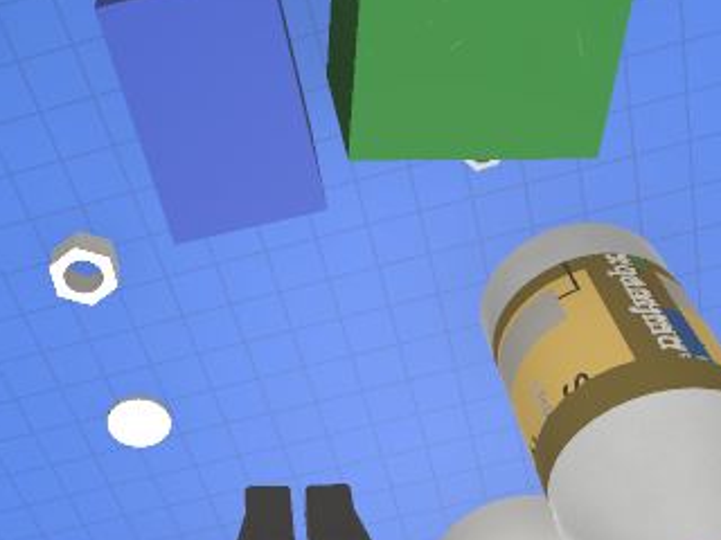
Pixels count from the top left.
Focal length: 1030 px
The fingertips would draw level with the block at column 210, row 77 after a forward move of 0.080 meters.
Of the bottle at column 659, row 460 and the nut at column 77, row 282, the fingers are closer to the bottle.
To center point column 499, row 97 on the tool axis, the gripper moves 0.045 meters right and 0.032 meters up.
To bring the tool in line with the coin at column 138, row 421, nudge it left.
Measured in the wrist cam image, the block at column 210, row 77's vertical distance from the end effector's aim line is 0.036 meters up.
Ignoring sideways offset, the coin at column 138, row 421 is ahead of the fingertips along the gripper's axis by 0.123 meters.
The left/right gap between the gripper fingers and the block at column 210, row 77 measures 0.013 meters left.
